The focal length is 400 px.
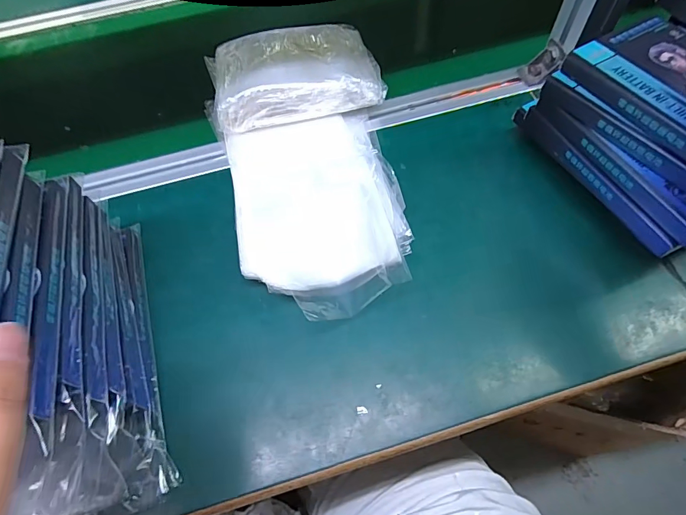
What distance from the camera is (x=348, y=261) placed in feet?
1.153

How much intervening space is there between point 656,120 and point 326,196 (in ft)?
0.852

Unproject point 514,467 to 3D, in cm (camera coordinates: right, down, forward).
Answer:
(37.1, 45.4, 87.2)

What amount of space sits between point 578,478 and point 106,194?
1.057 metres

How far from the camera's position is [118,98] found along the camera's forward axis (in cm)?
51.6

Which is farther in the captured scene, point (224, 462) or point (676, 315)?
point (676, 315)

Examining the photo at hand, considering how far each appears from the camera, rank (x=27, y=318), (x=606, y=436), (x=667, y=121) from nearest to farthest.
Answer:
(x=27, y=318), (x=667, y=121), (x=606, y=436)

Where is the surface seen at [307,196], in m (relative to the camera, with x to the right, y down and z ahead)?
(-0.033, -0.057, 0.383)

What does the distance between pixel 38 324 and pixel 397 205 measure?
10.94 inches

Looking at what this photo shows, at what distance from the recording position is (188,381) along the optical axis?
1.008 feet

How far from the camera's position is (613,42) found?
32.2 cm

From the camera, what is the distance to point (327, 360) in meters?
0.318

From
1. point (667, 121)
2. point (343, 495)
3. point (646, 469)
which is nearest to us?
point (667, 121)

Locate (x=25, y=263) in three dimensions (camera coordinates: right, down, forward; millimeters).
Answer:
(-189, 4, 241)

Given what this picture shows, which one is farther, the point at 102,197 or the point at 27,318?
the point at 102,197

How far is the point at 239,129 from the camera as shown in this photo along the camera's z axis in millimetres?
418

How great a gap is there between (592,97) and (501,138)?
0.341ft

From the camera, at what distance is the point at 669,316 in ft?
1.039

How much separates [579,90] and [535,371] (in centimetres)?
22.4

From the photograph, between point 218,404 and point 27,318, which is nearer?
point 27,318

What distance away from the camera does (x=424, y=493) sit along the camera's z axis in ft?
1.255

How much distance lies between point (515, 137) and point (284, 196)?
242 millimetres

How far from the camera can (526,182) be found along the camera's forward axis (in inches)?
15.23
